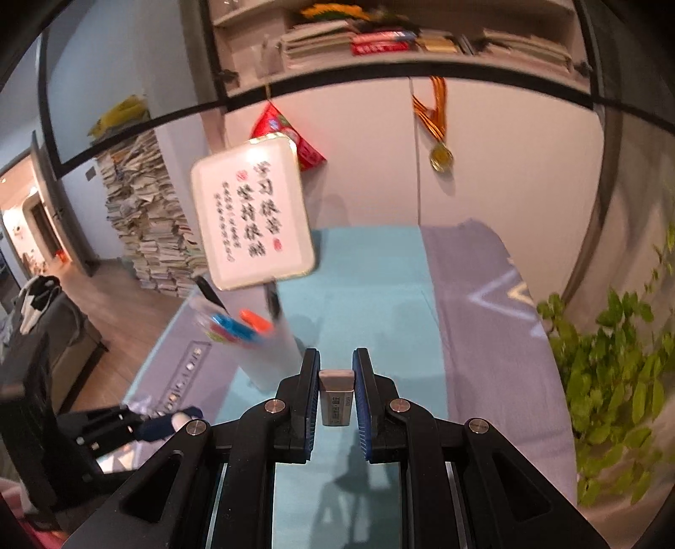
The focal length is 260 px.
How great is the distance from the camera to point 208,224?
1.311 feet

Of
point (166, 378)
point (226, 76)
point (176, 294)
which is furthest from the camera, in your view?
point (176, 294)

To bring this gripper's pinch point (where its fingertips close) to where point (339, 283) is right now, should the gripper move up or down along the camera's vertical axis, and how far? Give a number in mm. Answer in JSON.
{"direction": "up", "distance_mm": 45}

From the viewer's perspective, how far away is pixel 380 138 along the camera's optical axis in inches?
21.14

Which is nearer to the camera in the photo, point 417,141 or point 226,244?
point 226,244

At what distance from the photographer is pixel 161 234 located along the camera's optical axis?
1.041 metres

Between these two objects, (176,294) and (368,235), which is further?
(176,294)

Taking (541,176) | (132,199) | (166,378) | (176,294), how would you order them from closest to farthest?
(166,378)
(541,176)
(132,199)
(176,294)

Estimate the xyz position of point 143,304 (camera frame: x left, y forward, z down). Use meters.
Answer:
(1.250, 1.358, 0.105)

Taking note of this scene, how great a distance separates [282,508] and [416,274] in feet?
1.155

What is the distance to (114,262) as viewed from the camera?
6.694 ft

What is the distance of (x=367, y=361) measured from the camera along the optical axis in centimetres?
10.3

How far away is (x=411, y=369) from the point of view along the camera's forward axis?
0.270m

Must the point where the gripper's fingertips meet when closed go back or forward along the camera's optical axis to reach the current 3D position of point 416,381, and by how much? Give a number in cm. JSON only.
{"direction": "forward", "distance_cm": 12.8}

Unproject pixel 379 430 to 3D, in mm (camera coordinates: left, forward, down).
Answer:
(-13, 71, 43)

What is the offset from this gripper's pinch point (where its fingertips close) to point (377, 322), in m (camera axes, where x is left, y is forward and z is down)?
(-0.053, 0.199, 0.007)

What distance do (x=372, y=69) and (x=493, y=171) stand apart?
0.374 metres

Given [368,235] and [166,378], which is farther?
[368,235]

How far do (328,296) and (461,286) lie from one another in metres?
0.197

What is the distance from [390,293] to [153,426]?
324 millimetres

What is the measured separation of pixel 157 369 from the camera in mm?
312

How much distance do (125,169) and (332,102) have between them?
40.55 inches

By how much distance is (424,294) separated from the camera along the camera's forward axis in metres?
0.349

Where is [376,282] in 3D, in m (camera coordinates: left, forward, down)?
(-0.062, 0.386, -0.009)

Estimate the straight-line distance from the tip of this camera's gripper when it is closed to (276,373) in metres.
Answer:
0.141

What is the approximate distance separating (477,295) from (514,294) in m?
0.061

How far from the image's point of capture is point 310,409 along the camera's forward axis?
0.079m
